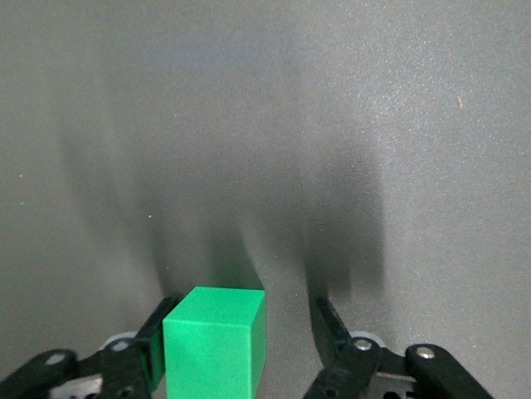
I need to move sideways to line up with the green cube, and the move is 10 mm to the left.
